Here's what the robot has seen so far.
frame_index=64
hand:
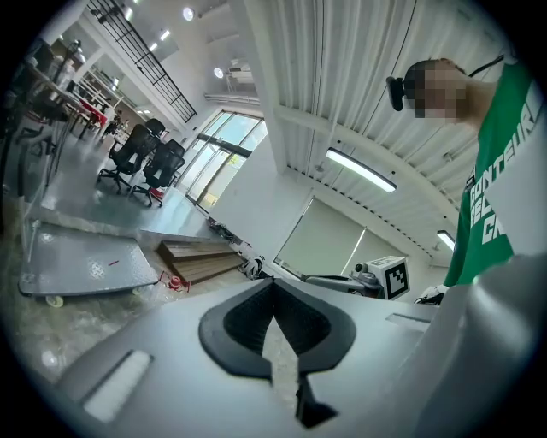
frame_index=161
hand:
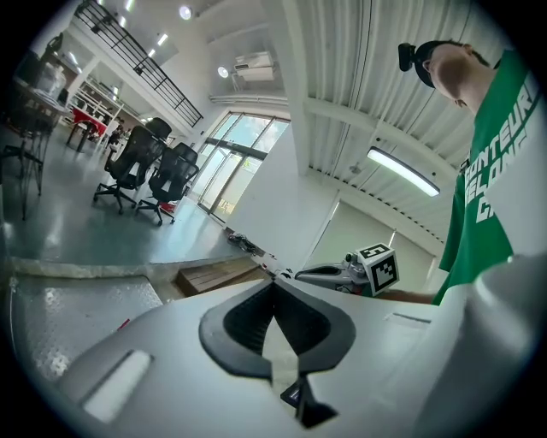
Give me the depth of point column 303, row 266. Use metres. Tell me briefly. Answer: Maybe 2.90 m.
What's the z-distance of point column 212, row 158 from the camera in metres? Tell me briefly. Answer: 4.79 m from the camera.
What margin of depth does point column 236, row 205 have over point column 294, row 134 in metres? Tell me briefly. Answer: By about 1.56 m.
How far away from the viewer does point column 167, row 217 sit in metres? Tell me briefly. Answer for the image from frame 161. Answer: Its depth is about 1.90 m.
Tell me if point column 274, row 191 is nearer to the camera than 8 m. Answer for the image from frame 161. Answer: yes
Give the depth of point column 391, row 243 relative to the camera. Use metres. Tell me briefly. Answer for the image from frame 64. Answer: It's about 2.87 m away.
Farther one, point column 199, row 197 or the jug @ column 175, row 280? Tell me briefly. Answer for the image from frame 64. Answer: The farther one is point column 199, row 197.
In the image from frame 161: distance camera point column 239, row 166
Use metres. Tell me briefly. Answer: 4.29 m or so.
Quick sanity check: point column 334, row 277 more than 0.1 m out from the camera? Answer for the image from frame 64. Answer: yes
